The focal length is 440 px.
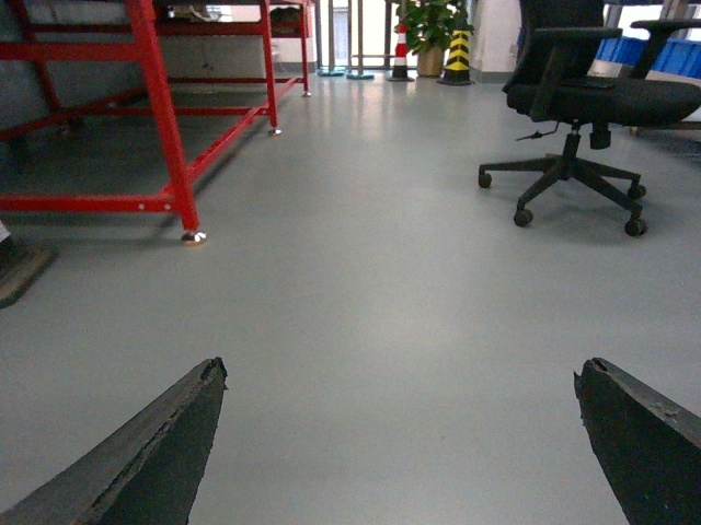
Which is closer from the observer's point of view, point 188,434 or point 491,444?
point 188,434

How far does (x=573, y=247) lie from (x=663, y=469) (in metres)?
1.48

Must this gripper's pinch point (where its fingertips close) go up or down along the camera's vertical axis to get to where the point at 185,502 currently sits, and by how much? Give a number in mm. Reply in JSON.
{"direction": "down", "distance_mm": 23}

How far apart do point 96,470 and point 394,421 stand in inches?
31.16

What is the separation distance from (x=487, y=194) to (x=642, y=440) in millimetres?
1824

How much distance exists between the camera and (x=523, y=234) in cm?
148.5

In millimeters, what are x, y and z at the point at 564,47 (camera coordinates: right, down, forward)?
(613, -667, 1289)

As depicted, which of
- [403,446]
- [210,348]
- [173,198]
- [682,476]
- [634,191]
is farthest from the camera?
[634,191]

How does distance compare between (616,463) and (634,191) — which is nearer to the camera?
(616,463)

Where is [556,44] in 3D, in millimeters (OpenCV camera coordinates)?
(596, -684, 1302)

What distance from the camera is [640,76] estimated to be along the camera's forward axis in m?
1.64

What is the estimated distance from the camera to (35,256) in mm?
1275

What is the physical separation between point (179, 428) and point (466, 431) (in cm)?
79.2

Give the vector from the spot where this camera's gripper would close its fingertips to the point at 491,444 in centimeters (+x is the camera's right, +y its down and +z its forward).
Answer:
(22.6, 28.1, 66.7)

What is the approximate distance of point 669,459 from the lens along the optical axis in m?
0.07

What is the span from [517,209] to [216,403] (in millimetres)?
1590

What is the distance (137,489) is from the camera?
0.234 feet

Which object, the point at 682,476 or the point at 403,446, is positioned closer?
the point at 682,476

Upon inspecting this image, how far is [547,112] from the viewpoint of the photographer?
1413mm

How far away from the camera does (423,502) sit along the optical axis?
68.0cm

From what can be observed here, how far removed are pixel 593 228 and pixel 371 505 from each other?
4.216ft

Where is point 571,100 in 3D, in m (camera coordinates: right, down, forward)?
(0.661, -0.535, 1.350)

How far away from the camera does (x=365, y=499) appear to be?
2.247ft

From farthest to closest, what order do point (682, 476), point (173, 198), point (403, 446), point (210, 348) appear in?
point (173, 198) > point (210, 348) > point (403, 446) > point (682, 476)

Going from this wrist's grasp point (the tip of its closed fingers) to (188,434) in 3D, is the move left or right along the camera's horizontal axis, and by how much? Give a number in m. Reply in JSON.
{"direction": "left", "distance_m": 0.042}

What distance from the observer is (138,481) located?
0.07 metres

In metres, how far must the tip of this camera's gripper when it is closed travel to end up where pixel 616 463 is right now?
0.05
